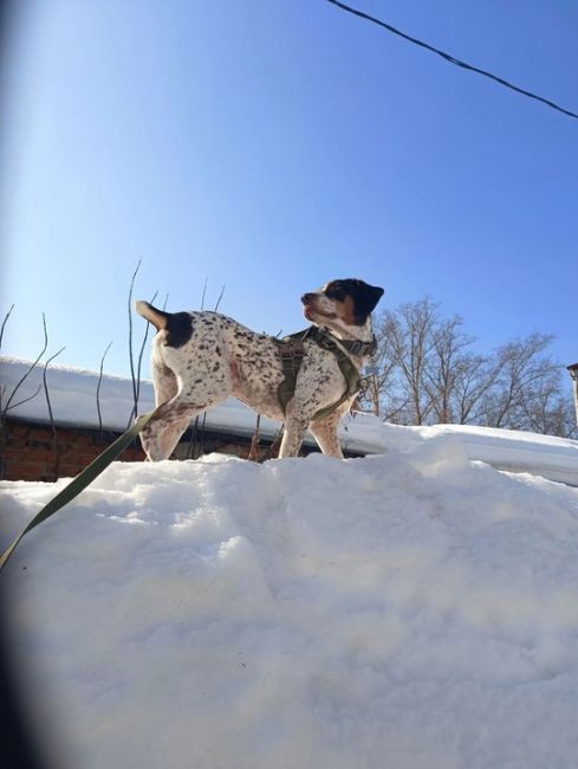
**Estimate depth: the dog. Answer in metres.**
Looks like 1.655 metres.

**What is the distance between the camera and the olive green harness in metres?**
About 1.618 metres.

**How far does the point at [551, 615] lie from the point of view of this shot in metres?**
Its depth is about 0.827 metres.

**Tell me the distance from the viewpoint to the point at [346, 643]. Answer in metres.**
Approximately 0.765 metres.

